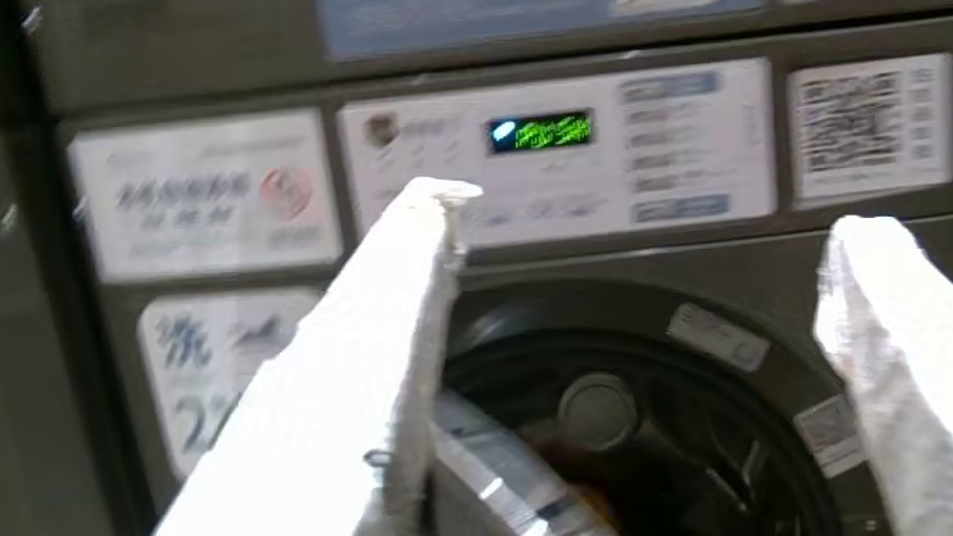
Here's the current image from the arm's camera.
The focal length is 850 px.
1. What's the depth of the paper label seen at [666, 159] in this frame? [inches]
I'd say 21.4 inches.
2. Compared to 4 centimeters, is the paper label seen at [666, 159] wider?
Yes.
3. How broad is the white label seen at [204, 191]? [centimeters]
Close to 10.0 centimeters.
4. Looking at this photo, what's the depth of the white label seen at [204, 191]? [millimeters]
It's 557 millimeters away.
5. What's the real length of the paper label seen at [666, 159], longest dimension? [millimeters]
I'd say 271 millimeters.
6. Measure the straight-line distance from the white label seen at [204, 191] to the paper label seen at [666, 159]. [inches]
It comes to 11.9 inches.
